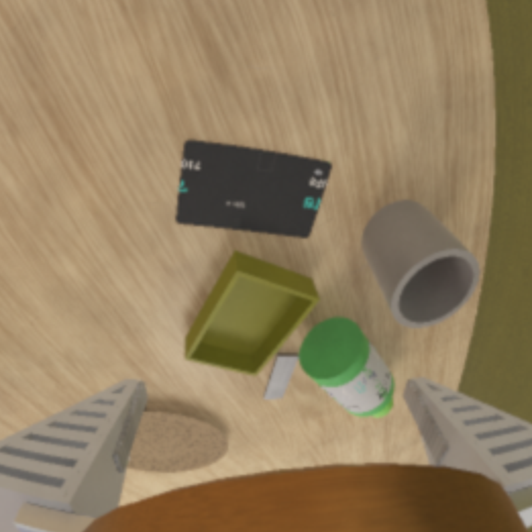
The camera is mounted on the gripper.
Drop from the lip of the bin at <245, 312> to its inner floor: 1.9 centimetres
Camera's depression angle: 52 deg
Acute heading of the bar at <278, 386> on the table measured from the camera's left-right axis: 80 deg
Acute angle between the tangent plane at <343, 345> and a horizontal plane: 90 deg
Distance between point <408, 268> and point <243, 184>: 10.3 centimetres
